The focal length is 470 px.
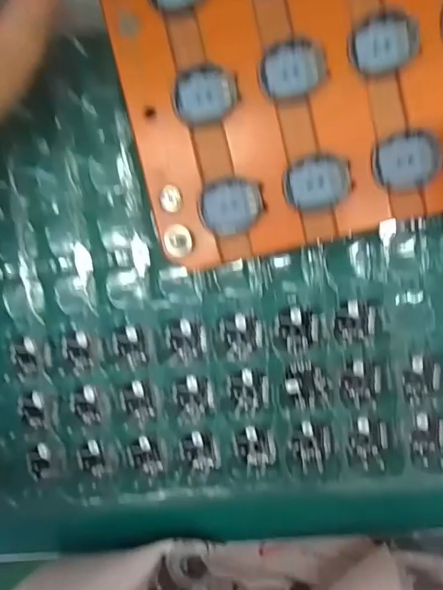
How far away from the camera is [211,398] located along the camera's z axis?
0.269 meters

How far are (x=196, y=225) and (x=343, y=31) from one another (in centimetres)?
10.8

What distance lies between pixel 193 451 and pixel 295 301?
0.105m

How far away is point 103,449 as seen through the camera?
0.275 meters

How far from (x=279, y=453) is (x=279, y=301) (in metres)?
0.087

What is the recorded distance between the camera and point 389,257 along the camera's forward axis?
25.5 cm

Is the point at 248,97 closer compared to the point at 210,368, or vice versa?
the point at 248,97

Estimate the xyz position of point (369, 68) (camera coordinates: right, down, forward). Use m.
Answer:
(0.066, -0.101, 0.210)

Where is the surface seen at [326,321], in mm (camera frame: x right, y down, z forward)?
(58, 15, 260)

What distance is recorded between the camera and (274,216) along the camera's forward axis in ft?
0.726

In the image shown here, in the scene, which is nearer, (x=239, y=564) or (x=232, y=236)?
(x=232, y=236)

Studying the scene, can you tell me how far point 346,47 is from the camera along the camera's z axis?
0.686 ft

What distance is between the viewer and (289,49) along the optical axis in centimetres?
21.1

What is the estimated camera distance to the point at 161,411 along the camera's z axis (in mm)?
272

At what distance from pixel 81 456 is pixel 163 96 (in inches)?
8.02

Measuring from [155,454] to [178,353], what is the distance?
2.40 inches

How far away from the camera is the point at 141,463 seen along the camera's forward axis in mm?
275

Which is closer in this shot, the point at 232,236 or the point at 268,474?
the point at 232,236

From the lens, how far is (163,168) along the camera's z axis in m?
0.223

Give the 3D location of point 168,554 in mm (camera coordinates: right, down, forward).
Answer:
(-28, 139, 250)
